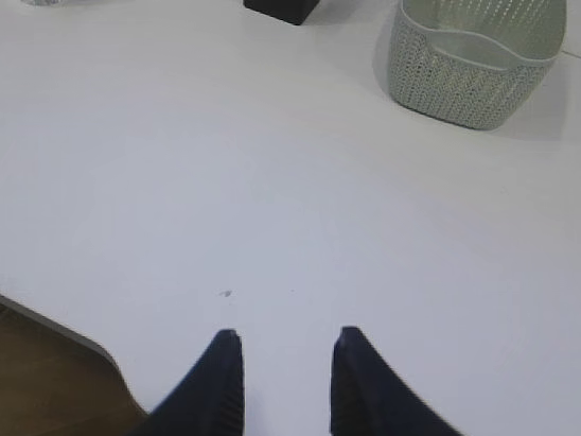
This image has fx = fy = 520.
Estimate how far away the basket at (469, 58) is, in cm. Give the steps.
Real size ~ 14.2 cm
Edge pixels: (389, 64), (551, 64)
Apparent size = 551 - 389 = 162 px
Depth = focal length * real size / apparent size = 520 * 14.2 / 162 = 45.6 cm
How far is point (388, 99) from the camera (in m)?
0.536
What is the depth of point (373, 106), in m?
0.526
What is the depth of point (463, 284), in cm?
40.4
